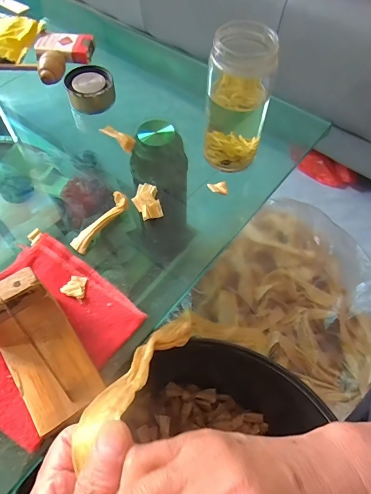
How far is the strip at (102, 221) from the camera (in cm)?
40.3
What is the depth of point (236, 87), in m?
0.365
